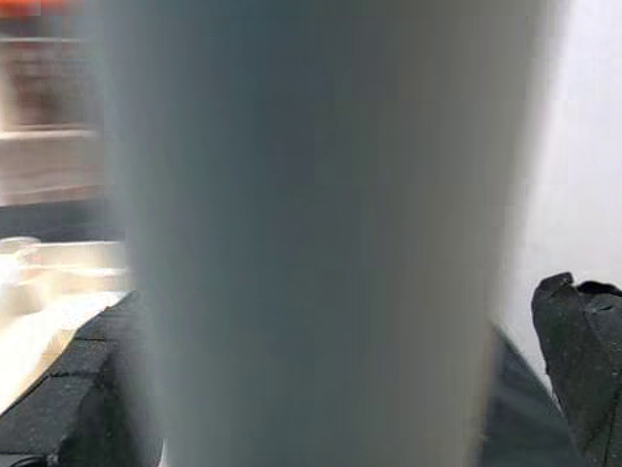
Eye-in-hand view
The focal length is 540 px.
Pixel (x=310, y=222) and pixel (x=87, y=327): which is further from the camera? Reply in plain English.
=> Pixel (x=87, y=327) lies farther out.
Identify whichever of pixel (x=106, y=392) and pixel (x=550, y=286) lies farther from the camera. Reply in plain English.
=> I think pixel (x=550, y=286).
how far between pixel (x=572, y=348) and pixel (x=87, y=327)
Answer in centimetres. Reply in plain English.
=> Somewhere around 7.6 centimeters.
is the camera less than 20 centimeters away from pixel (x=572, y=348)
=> Yes
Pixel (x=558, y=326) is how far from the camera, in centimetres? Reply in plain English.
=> Somewhere near 8.9 centimeters.
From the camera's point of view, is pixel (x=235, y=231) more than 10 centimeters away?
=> No
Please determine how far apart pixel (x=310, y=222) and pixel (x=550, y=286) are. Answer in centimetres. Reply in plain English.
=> Best guess: 6.9 centimeters.
